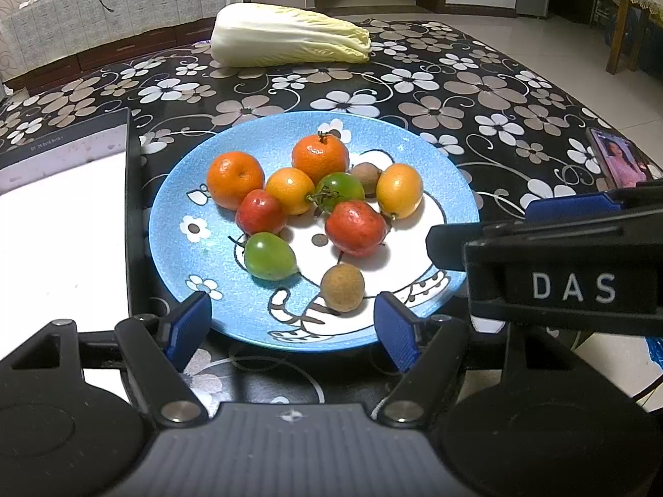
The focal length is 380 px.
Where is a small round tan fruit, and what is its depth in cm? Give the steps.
Position in the image: (343, 282)
Opposite edges: (342, 263), (342, 312)
Span in the image = 312 - 263 = 49 px
Real span ≈ 2.6 cm
Distance = focal length × real span / span in the image = 380 × 2.6 / 49 = 20.2 cm
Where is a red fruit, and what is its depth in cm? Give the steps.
Position in the image: (357, 228)
Opposite edges: (333, 210), (377, 245)
Span in the image = √((377 - 333)² + (245 - 210)²) = 56 px
Real span ≈ 3.2 cm
Distance = focal length × real span / span in the image = 380 × 3.2 / 56 = 21.7 cm
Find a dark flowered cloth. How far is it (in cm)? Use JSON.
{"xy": [505, 125], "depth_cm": 34.7}
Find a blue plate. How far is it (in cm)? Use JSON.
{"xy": [194, 253], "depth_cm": 22.7}
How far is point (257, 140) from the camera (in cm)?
29.3
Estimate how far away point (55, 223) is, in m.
0.266
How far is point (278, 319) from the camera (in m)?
0.196
